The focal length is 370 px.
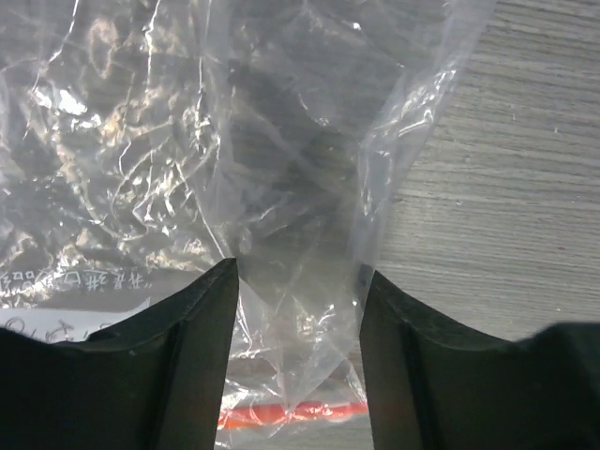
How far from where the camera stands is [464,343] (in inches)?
2.68

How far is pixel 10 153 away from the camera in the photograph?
13.1 cm

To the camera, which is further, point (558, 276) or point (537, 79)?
point (558, 276)

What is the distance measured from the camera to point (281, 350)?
177 millimetres

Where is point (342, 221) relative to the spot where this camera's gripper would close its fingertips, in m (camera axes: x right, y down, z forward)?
(0.019, -0.019, 0.001)

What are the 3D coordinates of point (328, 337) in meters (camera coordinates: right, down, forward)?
(0.013, 0.053, 0.175)

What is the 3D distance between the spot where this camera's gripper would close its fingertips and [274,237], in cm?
1.5

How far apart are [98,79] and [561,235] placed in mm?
193

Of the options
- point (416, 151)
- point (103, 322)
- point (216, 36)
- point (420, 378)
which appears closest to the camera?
point (420, 378)

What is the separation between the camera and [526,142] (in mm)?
138

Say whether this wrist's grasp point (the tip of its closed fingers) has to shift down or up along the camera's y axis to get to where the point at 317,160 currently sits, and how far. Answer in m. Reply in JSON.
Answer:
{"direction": "up", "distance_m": 0.041}

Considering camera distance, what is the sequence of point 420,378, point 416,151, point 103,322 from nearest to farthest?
point 420,378 → point 416,151 → point 103,322

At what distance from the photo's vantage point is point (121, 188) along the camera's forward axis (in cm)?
13.8

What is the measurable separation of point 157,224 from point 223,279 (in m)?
0.04

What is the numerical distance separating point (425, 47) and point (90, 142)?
12.0cm

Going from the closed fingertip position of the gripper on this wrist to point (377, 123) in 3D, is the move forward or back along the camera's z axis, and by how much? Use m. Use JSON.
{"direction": "back", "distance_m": 0.018}

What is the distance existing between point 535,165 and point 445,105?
0.154 ft

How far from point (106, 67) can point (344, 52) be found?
0.08m

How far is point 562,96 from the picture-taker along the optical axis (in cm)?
13.0

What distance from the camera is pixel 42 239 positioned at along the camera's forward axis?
0.477 ft

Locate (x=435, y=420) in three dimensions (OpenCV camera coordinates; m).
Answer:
(0.025, 0.035, 0.067)

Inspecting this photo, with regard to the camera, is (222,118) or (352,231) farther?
(352,231)

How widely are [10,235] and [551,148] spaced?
21.4cm

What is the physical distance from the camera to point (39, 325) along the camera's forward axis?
0.520 ft

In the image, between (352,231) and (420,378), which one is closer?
(420,378)

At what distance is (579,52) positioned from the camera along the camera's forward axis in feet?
0.41

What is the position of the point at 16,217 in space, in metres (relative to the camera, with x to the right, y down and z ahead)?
(-0.111, -0.003, 0.142)
